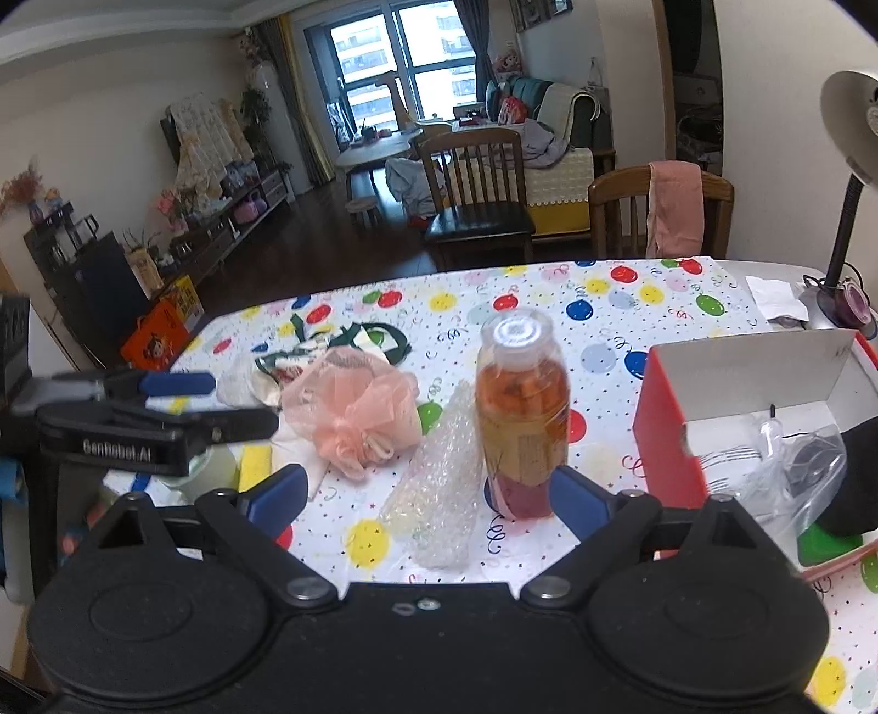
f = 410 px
| the bottle at pixel column 522, row 388 width (real) | 6.2cm |
| the bottle at pixel column 522, row 388–the box at pixel column 699, row 392 distance | 22.9cm |
| range to the box at pixel column 699, row 392 | 34.2cm |
